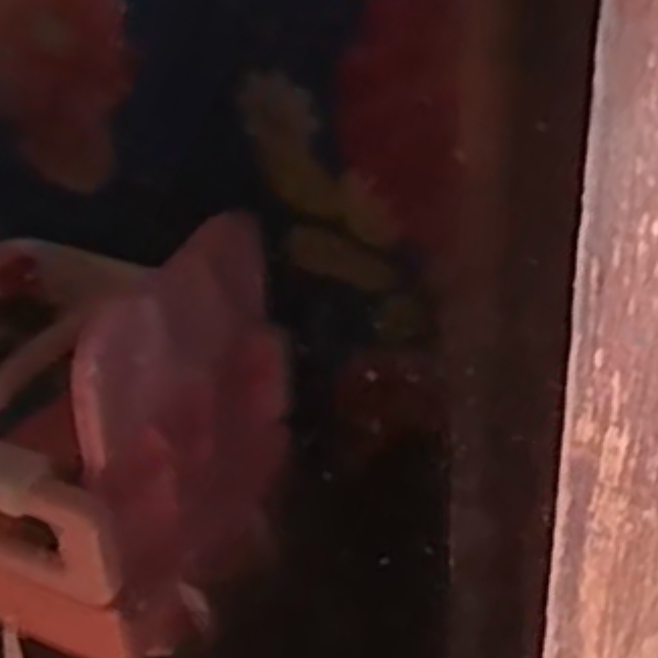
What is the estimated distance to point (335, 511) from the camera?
134.3 cm

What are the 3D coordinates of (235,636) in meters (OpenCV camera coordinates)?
(-0.103, 0.339, 1.327)

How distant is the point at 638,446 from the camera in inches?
9.50

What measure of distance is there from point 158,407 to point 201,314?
10.1 centimetres

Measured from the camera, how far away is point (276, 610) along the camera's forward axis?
1.334m

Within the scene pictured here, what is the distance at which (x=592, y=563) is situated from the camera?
258 mm

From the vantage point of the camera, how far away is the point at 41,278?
4.198 ft

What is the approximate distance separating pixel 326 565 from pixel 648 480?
3.692ft

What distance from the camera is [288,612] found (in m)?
1.338

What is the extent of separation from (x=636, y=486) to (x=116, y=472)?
2.836 ft

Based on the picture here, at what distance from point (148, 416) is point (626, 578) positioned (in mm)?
849

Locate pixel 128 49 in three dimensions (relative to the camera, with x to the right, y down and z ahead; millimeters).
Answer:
(-203, -280, 1257)

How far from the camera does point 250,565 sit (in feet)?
4.288

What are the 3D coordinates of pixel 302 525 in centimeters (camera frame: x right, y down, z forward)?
(-2.9, 21.8, 134.8)

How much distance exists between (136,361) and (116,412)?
0.048m

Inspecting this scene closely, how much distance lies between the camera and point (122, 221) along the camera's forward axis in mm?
1397

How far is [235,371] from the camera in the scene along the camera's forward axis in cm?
118.1
